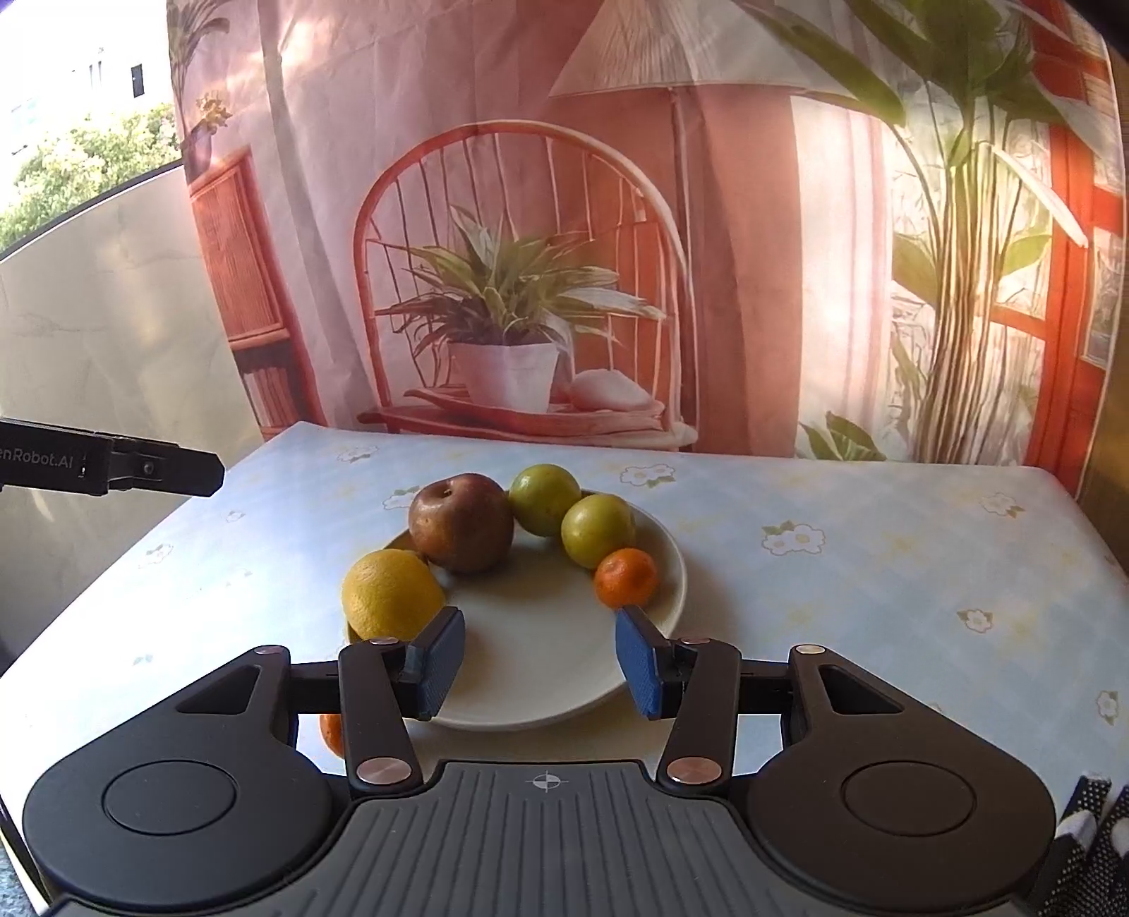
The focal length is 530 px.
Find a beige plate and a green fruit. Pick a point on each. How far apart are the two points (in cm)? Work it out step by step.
Beige plate: at (538, 660), depth ≈ 27.0 cm
Green fruit: at (542, 492), depth ≈ 33.1 cm
Difference in the image plane ≈ 8.9 cm
Depth difference = 33.1 - 27.0 = 6.1 cm
Distance = √(difference in the image plane² + depth difference²) = √(8.9² + 6.1²) = 10.8 cm
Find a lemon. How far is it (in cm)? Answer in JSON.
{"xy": [389, 593], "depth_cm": 26.2}
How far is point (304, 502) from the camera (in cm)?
46.7
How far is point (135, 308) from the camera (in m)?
0.753
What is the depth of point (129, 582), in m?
0.390
